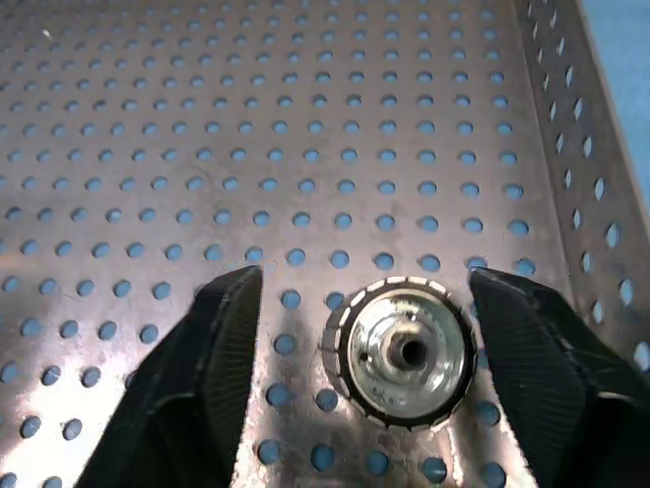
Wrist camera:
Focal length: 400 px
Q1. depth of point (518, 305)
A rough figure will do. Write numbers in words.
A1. three inches

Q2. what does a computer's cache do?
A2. it keeps often-used data close at hand so the computer can get to it faster.

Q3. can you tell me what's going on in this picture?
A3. a round metal part with a dark notched rim sits between two black gripper fingers on a metal surface full of small holes, with some blue showing beyond it.

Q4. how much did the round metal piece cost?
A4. i can't tell its price from a photo.

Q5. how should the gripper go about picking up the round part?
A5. center the fingers on either side of its rim and close them gently so it doesn't slip or tip.

